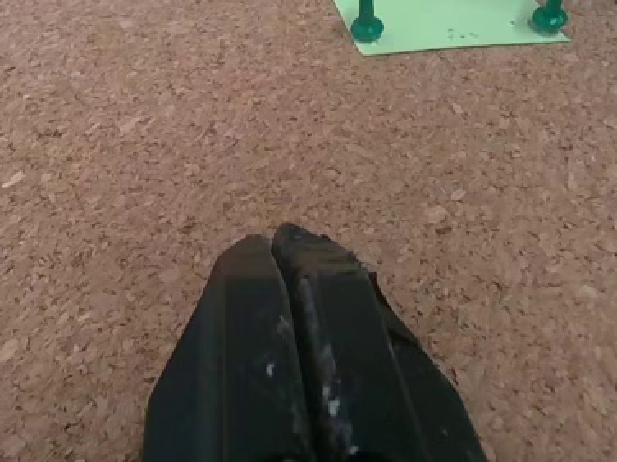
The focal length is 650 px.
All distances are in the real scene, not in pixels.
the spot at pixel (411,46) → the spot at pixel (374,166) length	0.040 metres
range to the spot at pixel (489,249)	0.116 metres
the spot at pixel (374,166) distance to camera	0.126 metres
